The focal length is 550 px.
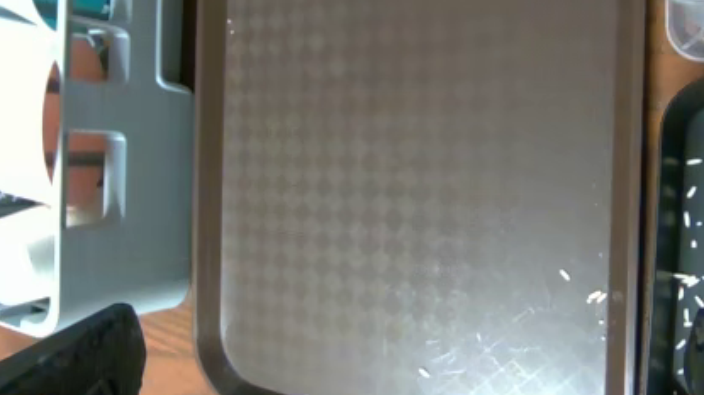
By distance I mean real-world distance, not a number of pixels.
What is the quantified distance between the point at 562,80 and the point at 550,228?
79 mm

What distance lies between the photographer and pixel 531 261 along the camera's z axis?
0.296m

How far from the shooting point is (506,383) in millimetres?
310

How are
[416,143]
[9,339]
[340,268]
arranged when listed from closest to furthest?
[416,143] → [340,268] → [9,339]

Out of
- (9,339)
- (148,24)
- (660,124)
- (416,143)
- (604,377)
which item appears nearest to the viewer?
(660,124)

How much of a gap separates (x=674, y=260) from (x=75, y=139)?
0.360m

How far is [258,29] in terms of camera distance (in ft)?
1.284

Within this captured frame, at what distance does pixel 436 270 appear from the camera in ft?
1.078

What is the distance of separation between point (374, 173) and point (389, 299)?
0.079m

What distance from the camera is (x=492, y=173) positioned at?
0.305m

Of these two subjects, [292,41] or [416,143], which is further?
[292,41]

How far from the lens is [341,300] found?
36.9cm

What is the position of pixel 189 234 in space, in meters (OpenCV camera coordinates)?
(-0.124, 0.028, 0.442)

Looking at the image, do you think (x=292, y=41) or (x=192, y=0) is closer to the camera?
(x=292, y=41)

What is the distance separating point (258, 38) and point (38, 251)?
0.204m

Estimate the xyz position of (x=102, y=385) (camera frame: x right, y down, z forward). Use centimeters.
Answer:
(-3.8, 2.9, 9.0)

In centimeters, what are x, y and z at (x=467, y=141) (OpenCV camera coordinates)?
(6.7, -3.2, 31.2)

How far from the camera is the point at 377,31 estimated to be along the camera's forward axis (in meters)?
0.339

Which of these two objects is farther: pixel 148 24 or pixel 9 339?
pixel 9 339

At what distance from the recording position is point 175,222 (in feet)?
1.417

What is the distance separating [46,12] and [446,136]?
27.5cm

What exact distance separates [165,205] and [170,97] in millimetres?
80

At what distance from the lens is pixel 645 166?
0.853 feet
